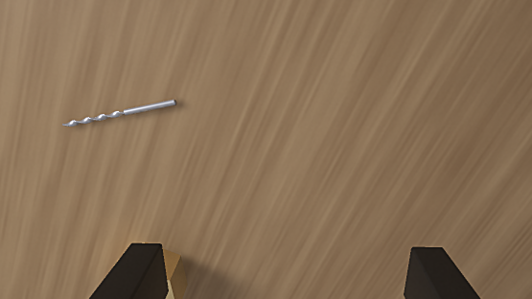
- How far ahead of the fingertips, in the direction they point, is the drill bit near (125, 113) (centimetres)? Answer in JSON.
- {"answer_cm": 8.2}
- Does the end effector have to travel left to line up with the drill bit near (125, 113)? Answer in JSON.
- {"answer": true}
